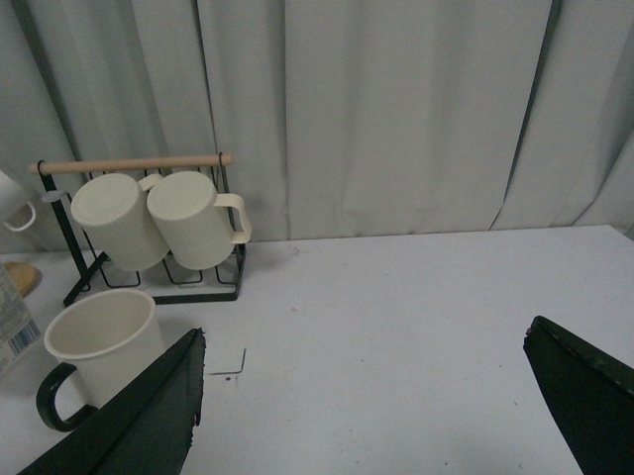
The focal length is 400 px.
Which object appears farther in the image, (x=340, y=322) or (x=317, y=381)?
(x=340, y=322)

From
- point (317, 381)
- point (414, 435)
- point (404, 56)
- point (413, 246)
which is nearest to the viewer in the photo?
point (414, 435)

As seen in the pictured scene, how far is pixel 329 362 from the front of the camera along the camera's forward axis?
42.4 centimetres

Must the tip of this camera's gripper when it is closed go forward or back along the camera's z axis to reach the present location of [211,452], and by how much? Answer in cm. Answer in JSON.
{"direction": "forward", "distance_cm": 24.1}

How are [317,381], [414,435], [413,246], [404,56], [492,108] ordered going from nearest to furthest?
[414,435] < [317,381] < [404,56] < [492,108] < [413,246]

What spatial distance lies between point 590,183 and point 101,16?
27.79 inches

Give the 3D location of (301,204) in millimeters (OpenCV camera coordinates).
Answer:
(-24, -57, 593)

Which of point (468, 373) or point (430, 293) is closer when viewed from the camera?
point (468, 373)

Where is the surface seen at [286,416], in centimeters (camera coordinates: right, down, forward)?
(-2.9, 16.4, 37.0)

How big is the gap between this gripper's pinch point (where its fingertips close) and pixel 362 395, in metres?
0.316

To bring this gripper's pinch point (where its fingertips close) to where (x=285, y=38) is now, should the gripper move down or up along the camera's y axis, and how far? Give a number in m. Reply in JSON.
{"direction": "up", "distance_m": 0.256}

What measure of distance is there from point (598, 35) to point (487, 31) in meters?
0.132

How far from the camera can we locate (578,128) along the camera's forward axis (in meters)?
0.532

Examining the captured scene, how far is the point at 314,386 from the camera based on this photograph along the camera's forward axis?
0.398 meters

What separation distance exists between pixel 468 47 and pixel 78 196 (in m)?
0.479

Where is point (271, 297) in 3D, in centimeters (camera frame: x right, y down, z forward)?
(-6.0, 7.3, 52.0)

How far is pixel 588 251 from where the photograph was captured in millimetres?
591

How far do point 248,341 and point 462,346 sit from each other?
0.792ft

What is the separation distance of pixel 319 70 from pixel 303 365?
343 mm

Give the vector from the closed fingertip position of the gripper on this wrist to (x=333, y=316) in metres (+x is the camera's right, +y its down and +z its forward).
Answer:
(0.012, 0.069, 0.387)

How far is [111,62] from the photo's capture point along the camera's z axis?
47.2 centimetres

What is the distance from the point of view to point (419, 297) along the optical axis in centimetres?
51.3

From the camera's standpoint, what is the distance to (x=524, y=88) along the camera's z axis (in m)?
0.498

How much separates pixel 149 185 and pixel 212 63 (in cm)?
16.1

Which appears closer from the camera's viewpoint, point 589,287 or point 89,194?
point 89,194

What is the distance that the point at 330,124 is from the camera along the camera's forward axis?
51.4 cm

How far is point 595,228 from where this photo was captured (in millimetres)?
649
